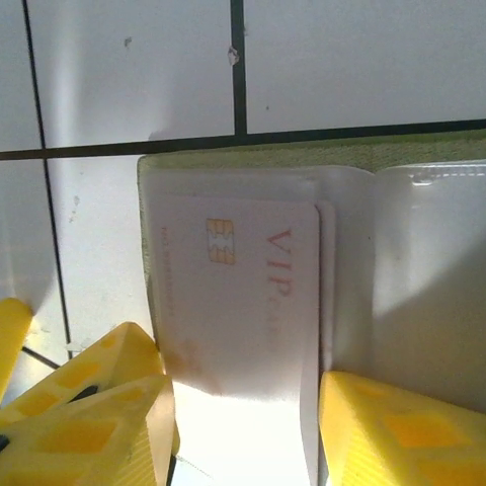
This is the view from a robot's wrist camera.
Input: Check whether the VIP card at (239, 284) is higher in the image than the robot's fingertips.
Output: yes
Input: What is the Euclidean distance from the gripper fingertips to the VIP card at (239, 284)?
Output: approximately 2.6 centimeters
